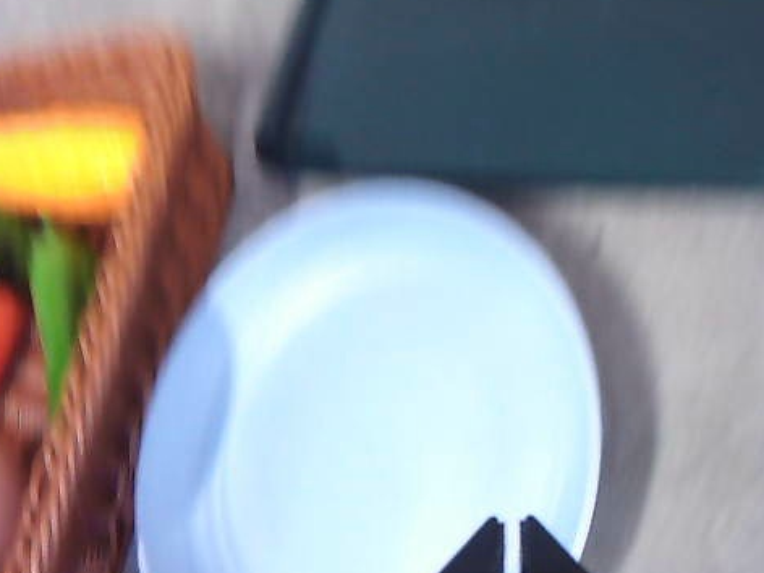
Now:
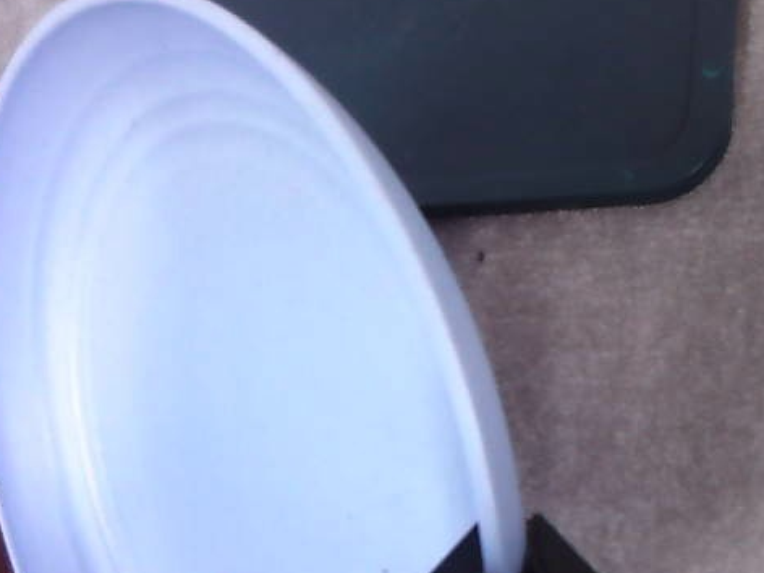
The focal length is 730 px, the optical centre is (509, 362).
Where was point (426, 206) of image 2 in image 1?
[550, 177]
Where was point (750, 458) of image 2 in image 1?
out of view
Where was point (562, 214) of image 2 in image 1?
[693, 198]
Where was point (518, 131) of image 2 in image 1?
[655, 109]
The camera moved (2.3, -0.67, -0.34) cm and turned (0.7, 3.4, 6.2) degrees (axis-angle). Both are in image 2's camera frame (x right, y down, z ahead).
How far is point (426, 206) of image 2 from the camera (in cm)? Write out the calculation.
Match in image 1: (550, 177)
Lens distortion: small
With the camera's turn undone = (550, 177) rotated by (-0.7, -3.4, -6.2) degrees = (487, 186)
Shift in x = 487 − 426 = 61 px
Pixels from centre = 487 − 509 = -22 px
Depth = (focal length × move right − pixels from centre × move ahead) / shift = (730 × 2.3 − (-22) × (-0.34)) / 61 = (1679 − 7.48) / 61 = 1671.52 / 61 = 27.4 cm
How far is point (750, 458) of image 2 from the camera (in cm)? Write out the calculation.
Match in image 1: out of view, so can't triangulate
Depth ≈ 21.4 cm
